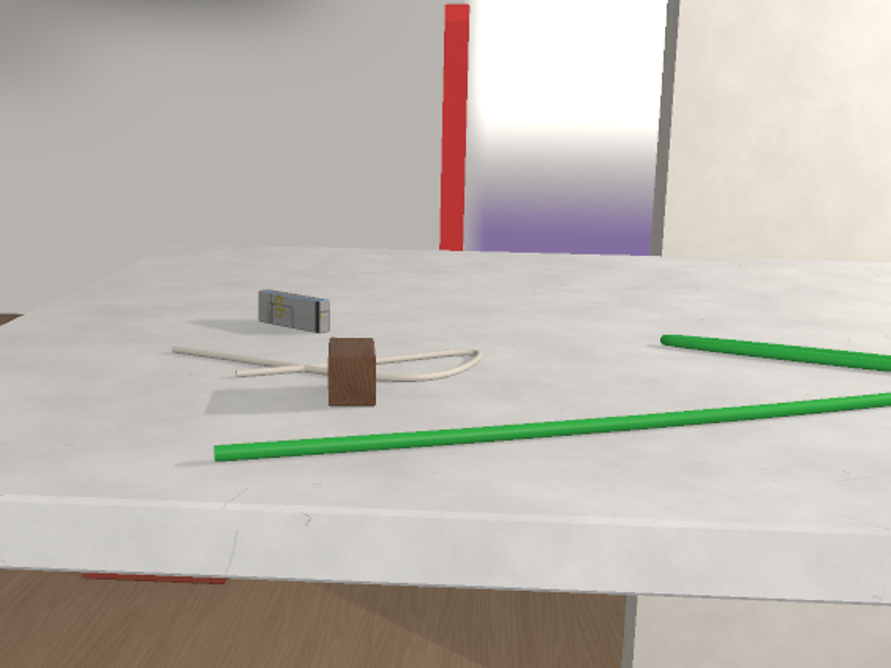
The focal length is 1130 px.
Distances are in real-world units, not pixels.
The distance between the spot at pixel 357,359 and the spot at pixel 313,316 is 6.8 inches.
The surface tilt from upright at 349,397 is 3°.
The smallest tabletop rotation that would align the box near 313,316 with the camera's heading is 52°.
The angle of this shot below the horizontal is 12°.
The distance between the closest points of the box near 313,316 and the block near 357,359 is 5.0 inches.
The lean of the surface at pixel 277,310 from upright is 0°.
